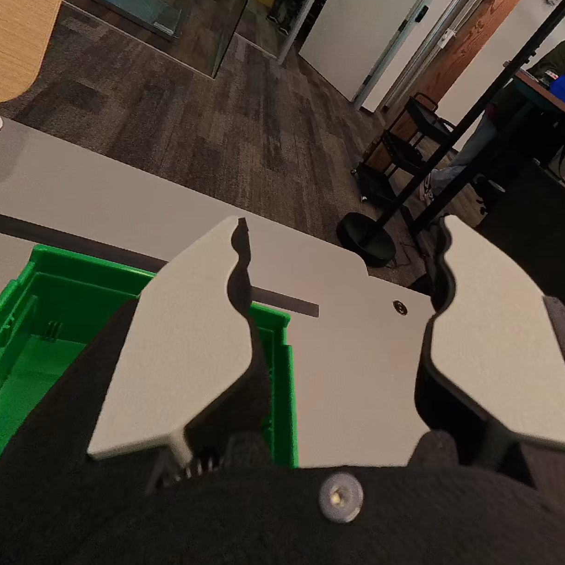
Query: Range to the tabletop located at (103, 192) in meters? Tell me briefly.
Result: Depth: 0.51 m.
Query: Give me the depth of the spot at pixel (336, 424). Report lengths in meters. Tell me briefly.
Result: Roughly 0.46 m from the viewpoint.
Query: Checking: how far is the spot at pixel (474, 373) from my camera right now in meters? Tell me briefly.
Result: Somewhere near 0.07 m.
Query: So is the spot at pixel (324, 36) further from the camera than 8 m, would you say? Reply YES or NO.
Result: NO
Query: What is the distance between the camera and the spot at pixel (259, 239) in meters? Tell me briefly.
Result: Close to 0.59 m.
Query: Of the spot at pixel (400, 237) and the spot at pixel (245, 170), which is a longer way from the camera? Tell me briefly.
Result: My answer is the spot at pixel (400, 237).
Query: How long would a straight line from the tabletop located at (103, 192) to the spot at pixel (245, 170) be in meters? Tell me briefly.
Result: ~1.60 m
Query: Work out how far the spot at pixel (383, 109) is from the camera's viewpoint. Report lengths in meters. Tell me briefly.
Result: Somewhere near 4.38 m.
